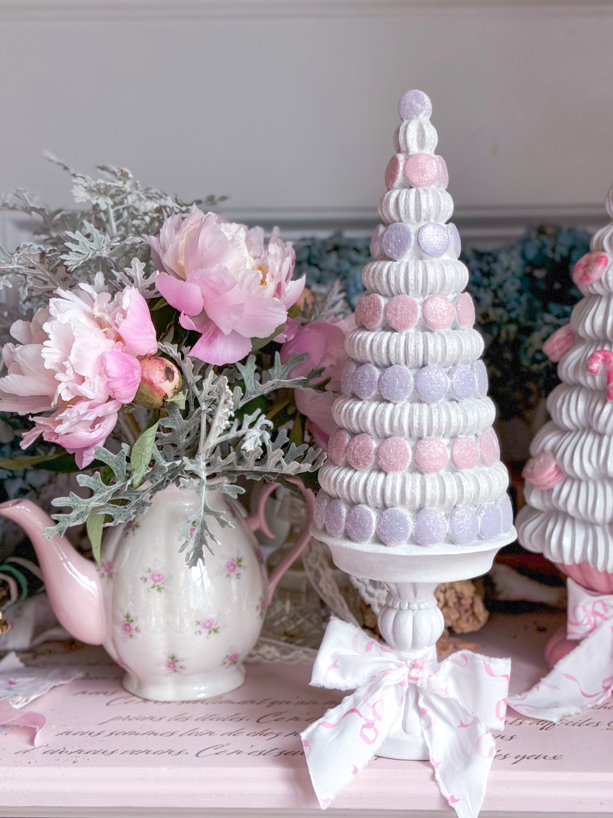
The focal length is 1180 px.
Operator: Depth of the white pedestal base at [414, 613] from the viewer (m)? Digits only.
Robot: 0.771
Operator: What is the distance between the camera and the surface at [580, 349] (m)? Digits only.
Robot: 0.823
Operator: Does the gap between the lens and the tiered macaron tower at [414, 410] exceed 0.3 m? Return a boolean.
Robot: true
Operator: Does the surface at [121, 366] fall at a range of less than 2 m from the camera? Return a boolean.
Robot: true
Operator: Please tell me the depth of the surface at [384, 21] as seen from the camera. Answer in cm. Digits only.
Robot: 101.0
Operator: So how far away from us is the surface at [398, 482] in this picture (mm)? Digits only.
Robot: 727
